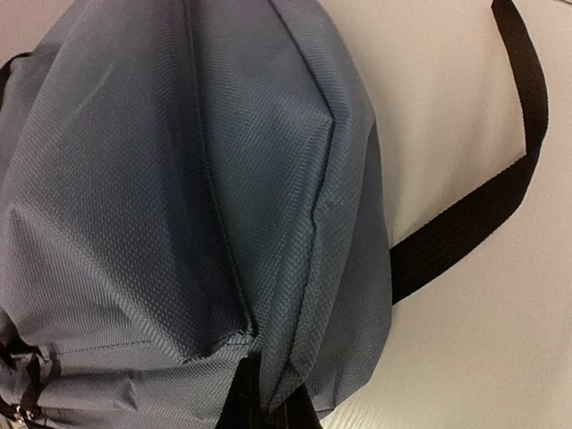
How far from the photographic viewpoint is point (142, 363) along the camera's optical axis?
0.12 metres

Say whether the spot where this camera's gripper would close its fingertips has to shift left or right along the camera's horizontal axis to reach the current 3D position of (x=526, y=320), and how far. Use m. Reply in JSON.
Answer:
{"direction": "right", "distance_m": 0.120}

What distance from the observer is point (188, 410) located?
0.379 ft

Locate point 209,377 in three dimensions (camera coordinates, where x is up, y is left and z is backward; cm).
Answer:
(-6.7, 2.9, -11.3)

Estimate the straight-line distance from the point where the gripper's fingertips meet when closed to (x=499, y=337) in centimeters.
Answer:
10.7

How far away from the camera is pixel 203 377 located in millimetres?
113

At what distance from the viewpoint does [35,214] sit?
81 millimetres

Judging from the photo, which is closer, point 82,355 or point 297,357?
point 297,357

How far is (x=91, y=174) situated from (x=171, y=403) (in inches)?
4.13

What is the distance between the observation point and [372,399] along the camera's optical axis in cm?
13.0

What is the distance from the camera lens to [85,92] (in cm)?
9.8

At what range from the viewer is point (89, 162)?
90mm

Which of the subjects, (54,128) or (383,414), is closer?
(54,128)

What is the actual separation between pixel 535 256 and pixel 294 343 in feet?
0.42

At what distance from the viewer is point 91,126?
94 millimetres

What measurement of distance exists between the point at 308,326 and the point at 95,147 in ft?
0.30

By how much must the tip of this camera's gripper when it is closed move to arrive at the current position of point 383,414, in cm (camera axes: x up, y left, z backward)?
(-4.8, -5.0, -3.2)

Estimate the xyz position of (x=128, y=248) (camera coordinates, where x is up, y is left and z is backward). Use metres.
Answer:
(-0.010, 0.046, -0.085)

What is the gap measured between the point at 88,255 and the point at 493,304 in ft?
0.56

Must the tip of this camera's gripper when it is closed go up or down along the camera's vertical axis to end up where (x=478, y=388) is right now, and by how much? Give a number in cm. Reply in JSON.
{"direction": "down", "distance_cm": 3.4}

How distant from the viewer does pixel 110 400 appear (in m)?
0.12

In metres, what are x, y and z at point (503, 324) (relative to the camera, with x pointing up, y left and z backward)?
(-0.054, -0.109, -0.116)

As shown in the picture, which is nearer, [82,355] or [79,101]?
[79,101]

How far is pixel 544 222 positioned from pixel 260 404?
15.6 cm

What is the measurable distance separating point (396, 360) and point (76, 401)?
0.582 feet
